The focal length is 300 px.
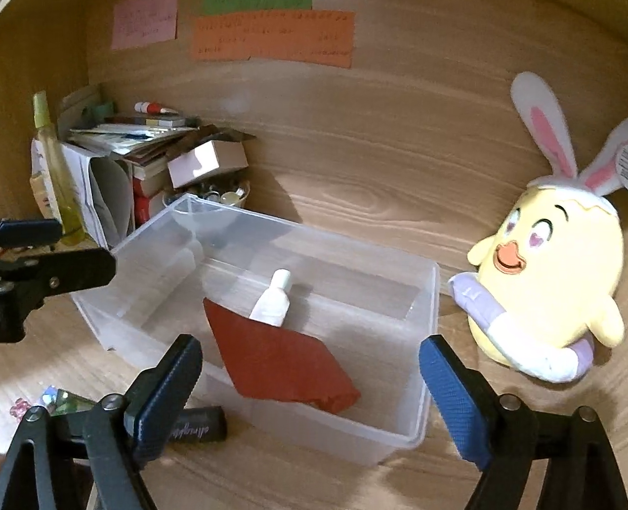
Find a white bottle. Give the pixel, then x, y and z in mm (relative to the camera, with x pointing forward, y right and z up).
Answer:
(272, 302), at (268, -37, -42)

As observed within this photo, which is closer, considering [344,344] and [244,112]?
[344,344]

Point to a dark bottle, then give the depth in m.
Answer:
(197, 427), 0.166 m

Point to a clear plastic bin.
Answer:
(418, 365)

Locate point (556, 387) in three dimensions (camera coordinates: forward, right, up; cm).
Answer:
(22.1, 25.5, -13.7)

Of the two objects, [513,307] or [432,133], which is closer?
[513,307]

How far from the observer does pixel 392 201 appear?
0.344 metres

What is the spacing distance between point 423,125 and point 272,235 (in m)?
0.192

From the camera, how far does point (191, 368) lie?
9.1cm

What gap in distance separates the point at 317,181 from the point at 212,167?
12.6 centimetres

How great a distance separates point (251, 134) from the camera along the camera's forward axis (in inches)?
13.96

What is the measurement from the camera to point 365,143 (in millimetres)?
317

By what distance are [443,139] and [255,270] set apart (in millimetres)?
244

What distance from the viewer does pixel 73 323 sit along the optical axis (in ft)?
0.781

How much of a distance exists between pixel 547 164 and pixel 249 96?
0.350 m

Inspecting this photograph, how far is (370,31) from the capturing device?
24.4 cm

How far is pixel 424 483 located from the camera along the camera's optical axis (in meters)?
0.164

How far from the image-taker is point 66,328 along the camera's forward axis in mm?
231

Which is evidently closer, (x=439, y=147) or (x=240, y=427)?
(x=240, y=427)

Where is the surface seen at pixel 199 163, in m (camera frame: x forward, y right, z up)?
(0.314, -0.127, 0.103)
